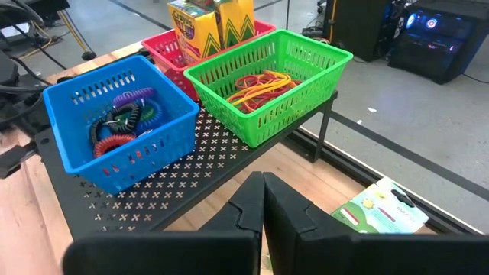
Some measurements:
1. Jaw opening for the blue basket at (x=79, y=98)?
[1] 11 cm
[2] 7 cm
1
2. which of the blue basket at (x=79, y=98) and the green basket at (x=284, y=52) does the camera see from farther away
[1] the blue basket
[2] the green basket
2
